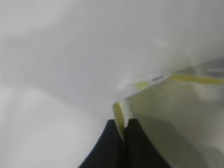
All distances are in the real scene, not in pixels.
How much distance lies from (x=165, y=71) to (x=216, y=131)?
0.041 metres

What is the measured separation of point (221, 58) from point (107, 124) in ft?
0.225

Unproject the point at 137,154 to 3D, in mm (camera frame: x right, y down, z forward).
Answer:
(8, 23, 88)

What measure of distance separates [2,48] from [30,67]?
18 millimetres

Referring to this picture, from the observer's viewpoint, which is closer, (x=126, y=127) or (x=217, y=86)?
(x=126, y=127)

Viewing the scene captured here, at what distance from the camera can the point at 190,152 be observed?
142 mm

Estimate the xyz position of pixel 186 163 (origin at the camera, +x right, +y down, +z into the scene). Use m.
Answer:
(0.040, 0.043, 0.144)

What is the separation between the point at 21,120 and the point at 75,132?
0.100 feet

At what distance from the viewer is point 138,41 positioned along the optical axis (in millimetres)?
136

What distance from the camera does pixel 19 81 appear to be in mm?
148

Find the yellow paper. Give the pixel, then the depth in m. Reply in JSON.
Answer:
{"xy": [177, 78], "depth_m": 0.137}

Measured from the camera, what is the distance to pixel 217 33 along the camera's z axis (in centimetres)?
13.0

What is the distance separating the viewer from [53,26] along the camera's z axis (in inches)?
5.52

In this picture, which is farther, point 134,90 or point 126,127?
point 134,90

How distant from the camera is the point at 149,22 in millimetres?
134

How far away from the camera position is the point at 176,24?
0.434ft

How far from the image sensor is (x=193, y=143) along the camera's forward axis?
0.464 ft
